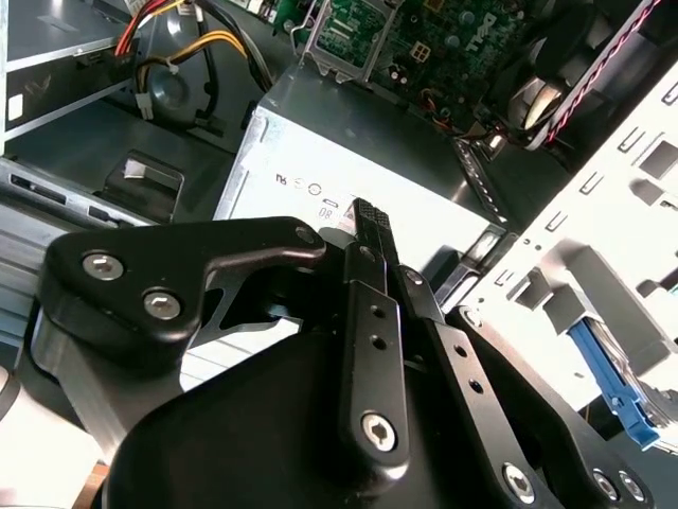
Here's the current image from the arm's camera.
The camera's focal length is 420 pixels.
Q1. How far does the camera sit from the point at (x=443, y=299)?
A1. 228 millimeters

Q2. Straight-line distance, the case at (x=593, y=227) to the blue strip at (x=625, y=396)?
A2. 148 millimeters

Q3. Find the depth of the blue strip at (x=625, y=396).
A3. 324 millimeters

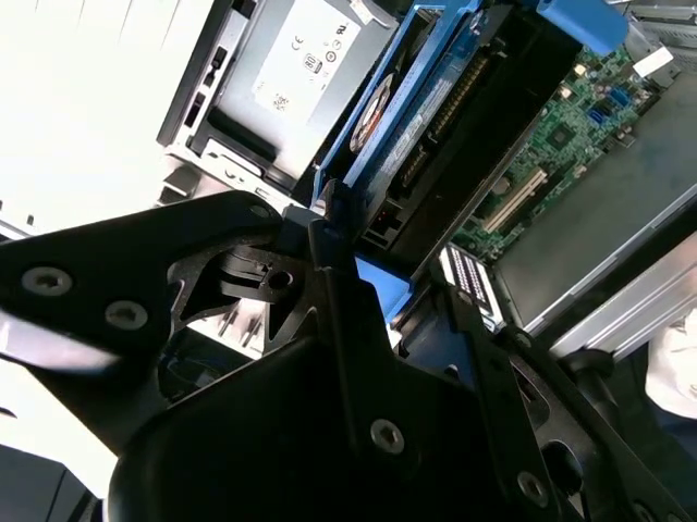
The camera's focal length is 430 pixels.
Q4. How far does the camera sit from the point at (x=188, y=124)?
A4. 302 millimeters

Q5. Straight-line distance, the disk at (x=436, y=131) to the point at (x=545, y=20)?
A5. 36 millimeters

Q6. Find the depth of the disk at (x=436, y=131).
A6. 119 millimeters

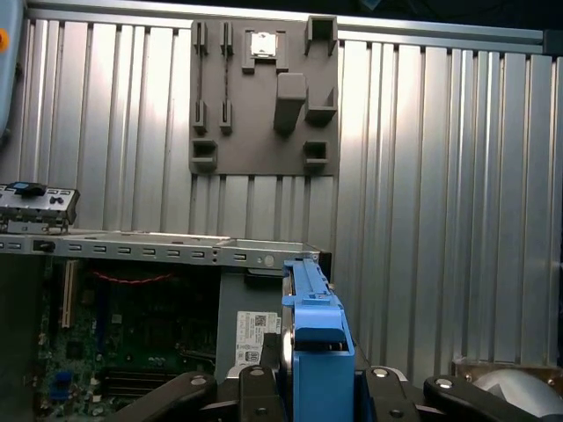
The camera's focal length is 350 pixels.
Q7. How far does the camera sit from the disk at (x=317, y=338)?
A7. 115 millimeters

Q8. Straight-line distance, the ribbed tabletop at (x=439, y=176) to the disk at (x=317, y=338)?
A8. 454 millimeters

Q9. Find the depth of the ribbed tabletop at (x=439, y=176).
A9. 502 millimeters

